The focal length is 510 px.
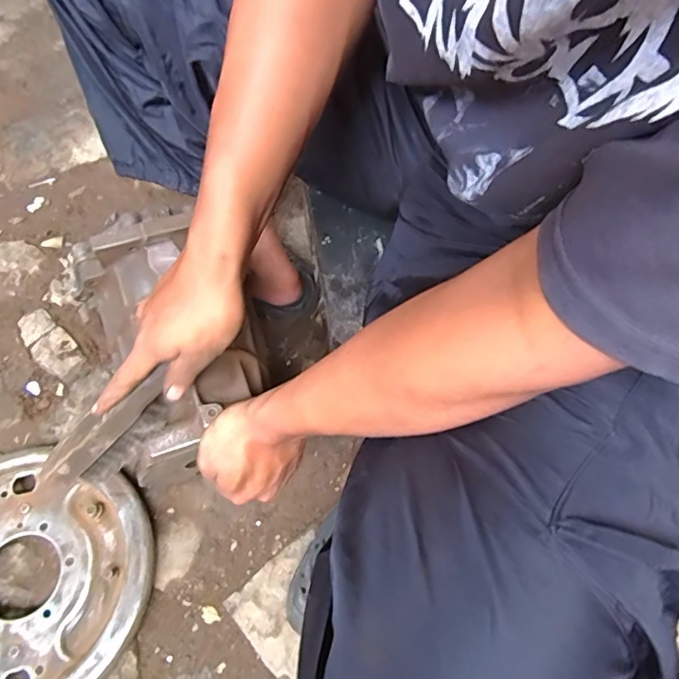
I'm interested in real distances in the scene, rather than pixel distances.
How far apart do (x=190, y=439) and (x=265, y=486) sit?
0.077 meters

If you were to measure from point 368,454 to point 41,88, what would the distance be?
109.5cm

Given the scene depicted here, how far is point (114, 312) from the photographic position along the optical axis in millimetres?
518

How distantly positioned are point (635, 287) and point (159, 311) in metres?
0.301

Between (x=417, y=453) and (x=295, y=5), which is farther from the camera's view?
(x=295, y=5)

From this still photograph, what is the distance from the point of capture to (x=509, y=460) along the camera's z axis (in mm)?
253

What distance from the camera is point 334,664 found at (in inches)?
7.94

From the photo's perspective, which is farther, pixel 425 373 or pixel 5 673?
pixel 5 673

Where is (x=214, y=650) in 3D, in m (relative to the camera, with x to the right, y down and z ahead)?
(-0.145, 0.359, 0.581)

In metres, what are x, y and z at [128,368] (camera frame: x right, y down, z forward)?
(-0.169, 0.023, 0.402)

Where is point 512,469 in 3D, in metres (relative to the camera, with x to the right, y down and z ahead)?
(0.082, 0.062, 0.249)

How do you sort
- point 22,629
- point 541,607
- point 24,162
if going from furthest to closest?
point 24,162 → point 22,629 → point 541,607

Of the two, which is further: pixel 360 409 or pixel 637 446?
pixel 360 409

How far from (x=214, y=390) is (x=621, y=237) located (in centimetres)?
37.6

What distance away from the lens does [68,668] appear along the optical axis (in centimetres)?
54.1

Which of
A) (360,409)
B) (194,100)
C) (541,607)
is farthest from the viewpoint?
(194,100)

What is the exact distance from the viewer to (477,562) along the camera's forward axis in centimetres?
20.7

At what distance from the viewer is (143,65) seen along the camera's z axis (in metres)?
0.491

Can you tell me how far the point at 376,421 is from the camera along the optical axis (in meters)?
0.311

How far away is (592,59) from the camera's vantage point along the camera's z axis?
0.785 feet

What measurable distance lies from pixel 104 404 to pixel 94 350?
0.378 meters

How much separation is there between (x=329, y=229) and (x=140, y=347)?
0.263 meters

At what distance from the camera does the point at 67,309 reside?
0.784 m
